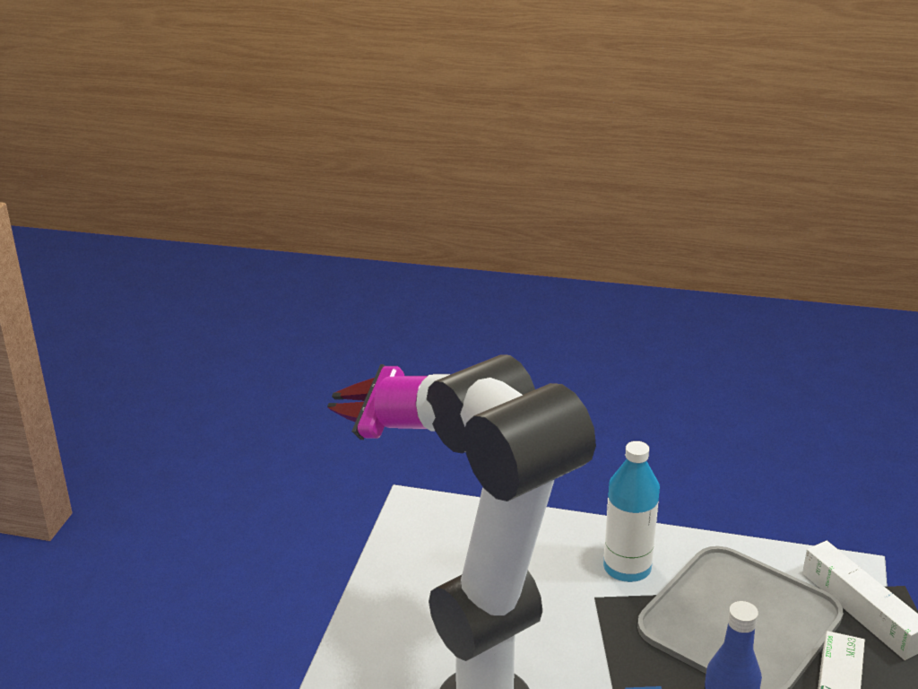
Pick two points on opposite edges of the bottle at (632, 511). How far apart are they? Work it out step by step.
Real span ≈ 6.5 cm
Edges: (607, 509), (656, 513)
Apparent span = √((656 − 607)² + (513 − 509)²) = 49 px
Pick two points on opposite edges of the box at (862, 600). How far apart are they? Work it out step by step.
Real span ≈ 5.4 cm
Edges: (851, 614), (878, 582)
Apparent span = √((878 − 851)² + (614 − 582)²) = 42 px
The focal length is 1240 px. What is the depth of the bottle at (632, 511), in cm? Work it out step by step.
Distance from the camera = focal length × real span / apparent span = 1240 × 6.5 / 49 = 164.5 cm
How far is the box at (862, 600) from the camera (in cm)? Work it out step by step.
Distance from the camera = focal length × real span / apparent span = 1240 × 5.4 / 42 = 159.4 cm
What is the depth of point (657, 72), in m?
3.660
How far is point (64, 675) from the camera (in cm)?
260.2
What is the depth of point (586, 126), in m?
3.793
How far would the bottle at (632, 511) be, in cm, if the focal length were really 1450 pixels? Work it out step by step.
Distance from the camera = focal length × real span / apparent span = 1450 × 6.5 / 49 = 192.3 cm
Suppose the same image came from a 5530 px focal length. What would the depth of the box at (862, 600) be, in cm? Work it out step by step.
Distance from the camera = focal length × real span / apparent span = 5530 × 5.4 / 42 = 711.0 cm
